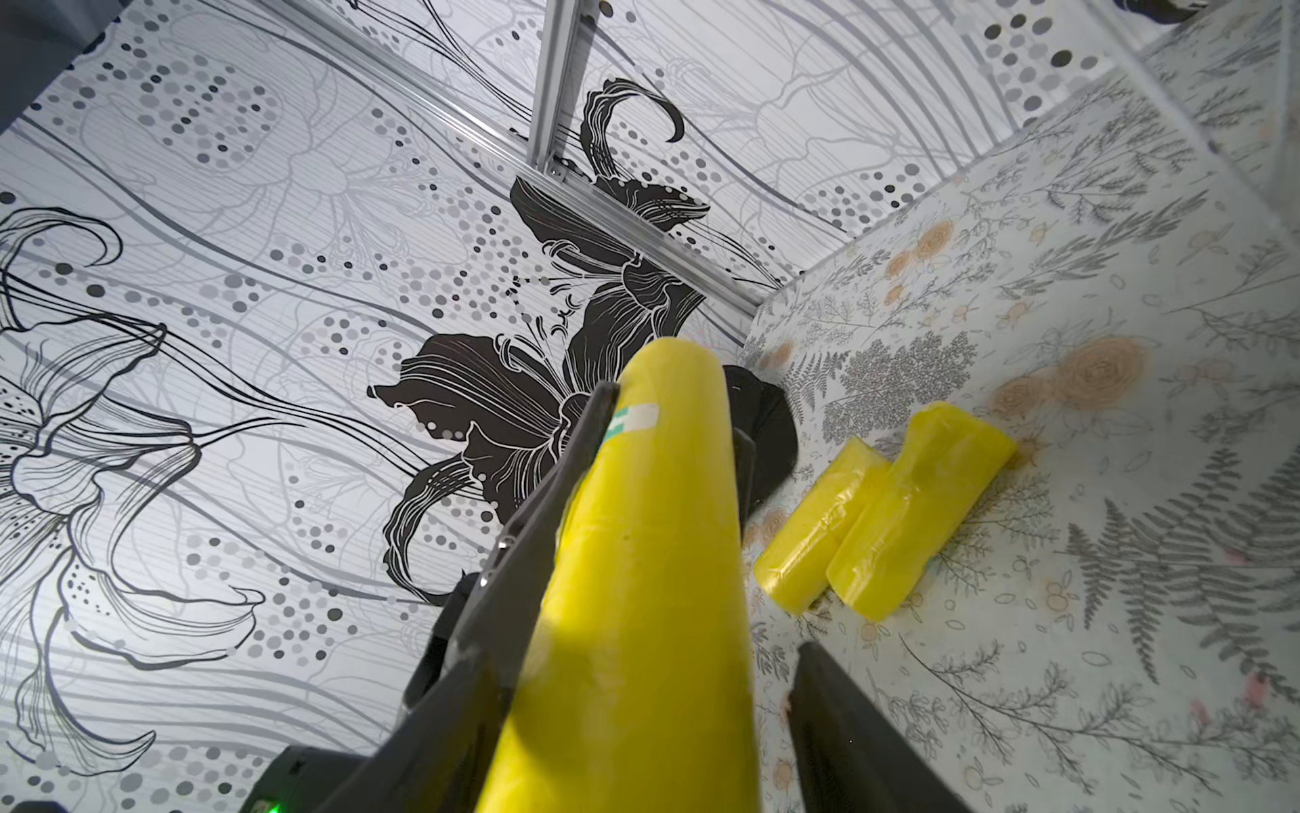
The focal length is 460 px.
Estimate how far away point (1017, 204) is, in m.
0.36
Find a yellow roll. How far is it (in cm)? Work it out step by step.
Position in the image: (792, 563)
Edges: (773, 598), (880, 454)
Size in pixels = sqrt((880 - 773)^2 + (598 - 454)^2) = 179 px
Physical size ≈ 13.4 cm
Distance = focal length * physical size / size in pixels = 460 * 13.4 / 179 = 34.4 cm
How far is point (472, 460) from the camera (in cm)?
64.9
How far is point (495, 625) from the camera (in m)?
0.12
